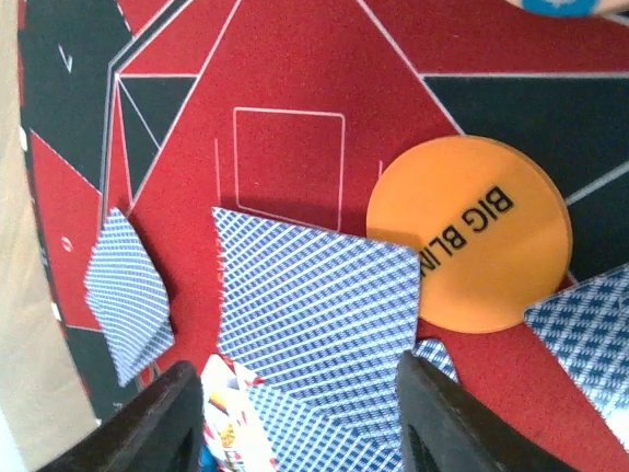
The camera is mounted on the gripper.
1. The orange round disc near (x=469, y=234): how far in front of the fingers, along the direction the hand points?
1.9 centimeters
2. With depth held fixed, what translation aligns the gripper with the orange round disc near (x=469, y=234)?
right by 4.0 centimeters and up by 2.8 centimeters
